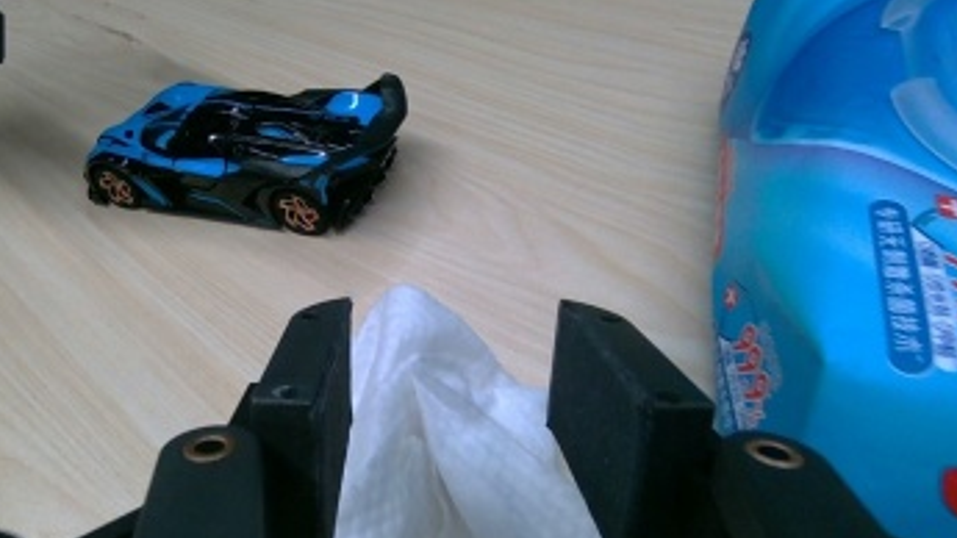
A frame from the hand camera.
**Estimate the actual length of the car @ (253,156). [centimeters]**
13.1cm.

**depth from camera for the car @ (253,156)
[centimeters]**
22.7cm.

